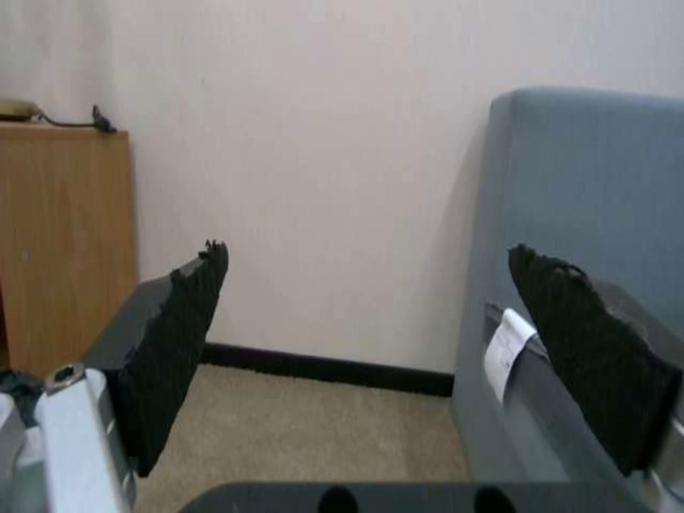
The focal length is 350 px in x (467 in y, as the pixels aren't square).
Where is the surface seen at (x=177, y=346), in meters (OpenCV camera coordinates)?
(-0.042, 0.018, 0.089)

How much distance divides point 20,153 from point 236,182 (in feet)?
1.271

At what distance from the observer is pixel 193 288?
0.321 ft

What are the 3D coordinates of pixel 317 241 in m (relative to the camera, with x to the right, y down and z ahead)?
(-0.060, -0.025, 0.862)

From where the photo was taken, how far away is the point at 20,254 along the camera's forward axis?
0.568 metres

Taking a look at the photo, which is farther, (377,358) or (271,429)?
(377,358)

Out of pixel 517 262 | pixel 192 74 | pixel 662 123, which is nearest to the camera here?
pixel 517 262

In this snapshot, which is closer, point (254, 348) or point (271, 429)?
point (271, 429)

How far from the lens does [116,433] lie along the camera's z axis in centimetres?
7.0

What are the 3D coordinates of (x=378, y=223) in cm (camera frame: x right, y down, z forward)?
(9.0, -5.9, 84.9)

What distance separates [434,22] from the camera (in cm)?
76.8

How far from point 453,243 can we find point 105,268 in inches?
31.42

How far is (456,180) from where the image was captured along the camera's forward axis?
32.38 inches

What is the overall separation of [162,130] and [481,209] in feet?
2.494

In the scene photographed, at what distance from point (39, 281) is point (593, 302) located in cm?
78.7

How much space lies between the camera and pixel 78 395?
2.49 inches

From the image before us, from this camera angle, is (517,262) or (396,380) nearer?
(517,262)

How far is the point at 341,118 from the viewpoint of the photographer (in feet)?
2.666

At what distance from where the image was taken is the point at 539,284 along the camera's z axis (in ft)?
0.369

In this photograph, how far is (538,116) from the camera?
2.129ft

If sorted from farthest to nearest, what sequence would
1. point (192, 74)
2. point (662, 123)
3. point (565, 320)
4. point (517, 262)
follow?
point (192, 74) > point (662, 123) > point (517, 262) > point (565, 320)

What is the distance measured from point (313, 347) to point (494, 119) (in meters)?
0.588

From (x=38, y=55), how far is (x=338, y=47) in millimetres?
704
